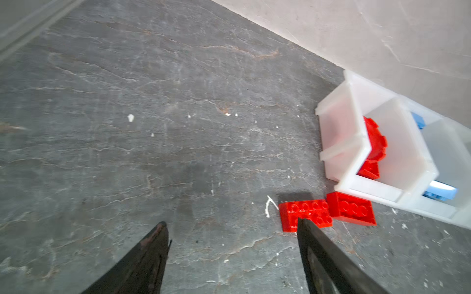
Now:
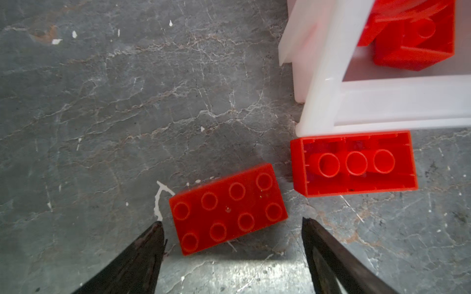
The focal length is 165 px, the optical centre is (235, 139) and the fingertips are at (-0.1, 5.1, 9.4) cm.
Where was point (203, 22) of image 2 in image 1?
[289, 131]
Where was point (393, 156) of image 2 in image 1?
[366, 209]
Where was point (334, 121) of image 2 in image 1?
[350, 187]
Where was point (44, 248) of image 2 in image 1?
[205, 216]
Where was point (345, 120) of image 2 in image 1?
[353, 188]
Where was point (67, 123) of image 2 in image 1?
[228, 152]
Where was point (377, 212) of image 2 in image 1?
[360, 240]
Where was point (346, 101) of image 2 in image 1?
[355, 182]
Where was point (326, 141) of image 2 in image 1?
[344, 195]
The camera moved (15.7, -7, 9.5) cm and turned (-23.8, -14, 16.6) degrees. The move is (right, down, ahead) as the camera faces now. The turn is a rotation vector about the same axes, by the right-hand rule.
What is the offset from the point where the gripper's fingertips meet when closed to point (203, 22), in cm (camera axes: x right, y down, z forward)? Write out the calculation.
Match in image 1: (289, 131)
Lens distortion: small
With the camera's turn undone = (289, 131) rotated by (23.8, 14, -16.6) degrees = (333, 23)
Disparity in x = 333 - 203 = 130 px
Pixels from centre = 333 - 235 = 98 px
Depth = (focal length * move right - pixels from centre * move ahead) / disparity = (165 * 15.7 - 98 * 9.5) / 130 = (2590.5 - 931) / 130 = 1659.5 / 130 = 12.8 cm
Right of the camera ≈ -2.5 cm
Down from the camera ≈ -8.5 cm
Offset = (right, down, depth) - fingertips = (-2.5, -8.5, 12.8) - (-0.1, 5.1, 9.4) = (-2.4, -13.6, 3.4) cm
Between the fingers? no
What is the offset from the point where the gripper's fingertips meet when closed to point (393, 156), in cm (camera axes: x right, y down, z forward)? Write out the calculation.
Match in image 1: (366, 209)
Lens distortion: small, but non-square pixels can throw off triangulation
Depth ≈ 9.8 cm
Right of the camera = (x - centre x) * depth / focal length = (393 - 235) * 9.8 / 165 = 9.4 cm
Down from the camera = (y - centre y) * depth / focal length = (156 - 139) * 9.8 / 165 = 1.0 cm
Offset = (right, down, depth) - fingertips = (9.4, 1.0, 9.8) - (-0.1, 5.1, 9.4) = (9.5, -4.1, 0.4) cm
Between the fingers? no
